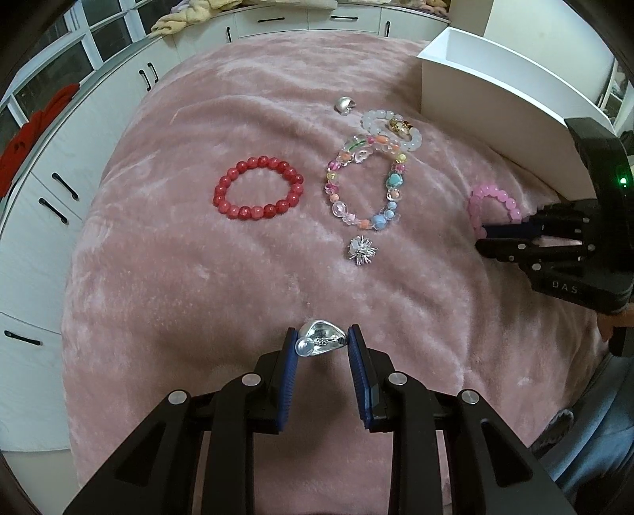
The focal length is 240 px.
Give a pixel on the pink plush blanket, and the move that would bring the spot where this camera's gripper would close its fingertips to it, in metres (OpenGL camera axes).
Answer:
[197,297], offset (-0.082, 0.018, -0.019)

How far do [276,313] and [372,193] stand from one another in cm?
11.5

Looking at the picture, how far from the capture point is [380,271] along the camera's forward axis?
16.2 cm

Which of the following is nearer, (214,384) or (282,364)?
(282,364)

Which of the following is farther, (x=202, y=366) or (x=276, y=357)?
(x=202, y=366)

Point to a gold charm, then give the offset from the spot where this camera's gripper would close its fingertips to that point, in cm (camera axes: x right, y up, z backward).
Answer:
(403, 128), offset (8.6, 18.3, -7.7)

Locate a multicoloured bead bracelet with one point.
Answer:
(365,182)

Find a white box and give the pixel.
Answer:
(495,94)

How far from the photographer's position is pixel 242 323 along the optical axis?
0.147 meters

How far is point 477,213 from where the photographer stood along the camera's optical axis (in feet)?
0.582

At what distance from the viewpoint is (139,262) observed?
156 mm

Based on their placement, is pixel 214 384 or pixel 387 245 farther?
pixel 387 245

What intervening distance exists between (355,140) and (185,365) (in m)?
0.217

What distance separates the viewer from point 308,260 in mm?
162

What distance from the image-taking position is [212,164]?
0.609ft

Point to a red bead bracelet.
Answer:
[258, 187]

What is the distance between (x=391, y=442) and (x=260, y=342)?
111mm

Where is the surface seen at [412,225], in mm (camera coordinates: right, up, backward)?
(70, 36, -171)

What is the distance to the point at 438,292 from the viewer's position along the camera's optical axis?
156 mm

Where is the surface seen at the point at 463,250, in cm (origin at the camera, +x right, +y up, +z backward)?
(11.1, 1.7, -16.4)

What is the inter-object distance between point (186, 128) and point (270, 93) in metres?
0.099

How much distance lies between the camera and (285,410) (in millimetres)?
73

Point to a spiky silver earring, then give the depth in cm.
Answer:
[361, 249], 16.5 cm
